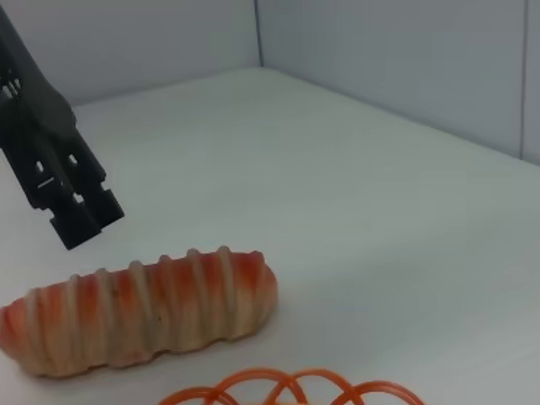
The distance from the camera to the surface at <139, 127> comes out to 84 cm.
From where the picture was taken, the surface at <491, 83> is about 69 cm away.
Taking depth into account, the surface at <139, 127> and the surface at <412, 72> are 26 cm apart.
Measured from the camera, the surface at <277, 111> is 85 cm away.
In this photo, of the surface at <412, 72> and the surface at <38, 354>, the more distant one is the surface at <412, 72>.
